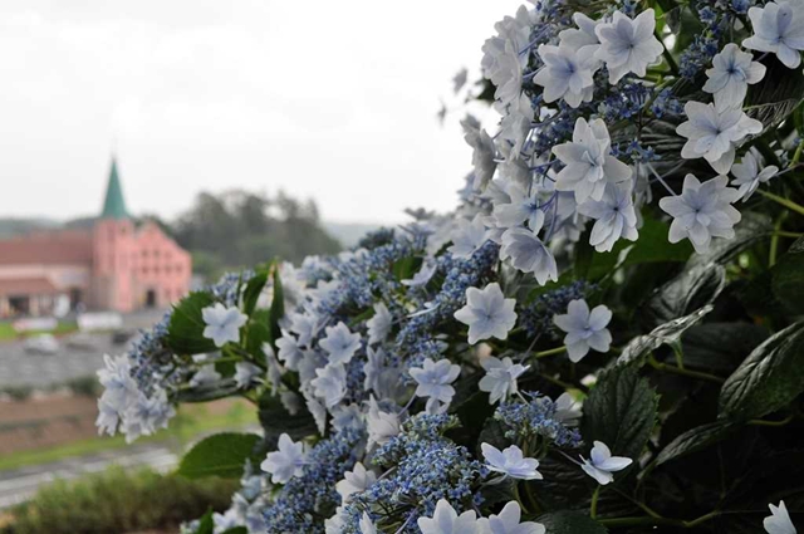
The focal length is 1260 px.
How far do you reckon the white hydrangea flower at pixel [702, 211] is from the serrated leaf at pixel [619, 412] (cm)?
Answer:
13.9
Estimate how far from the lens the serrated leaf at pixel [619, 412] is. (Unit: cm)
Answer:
80.7
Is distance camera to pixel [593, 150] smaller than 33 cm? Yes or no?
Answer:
No.
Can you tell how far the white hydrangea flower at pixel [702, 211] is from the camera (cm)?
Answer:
77.6
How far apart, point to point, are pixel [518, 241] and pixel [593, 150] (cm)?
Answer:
7.3
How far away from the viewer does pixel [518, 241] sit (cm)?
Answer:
78.8
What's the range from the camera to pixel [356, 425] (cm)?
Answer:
83.9
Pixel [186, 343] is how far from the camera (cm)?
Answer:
88.8
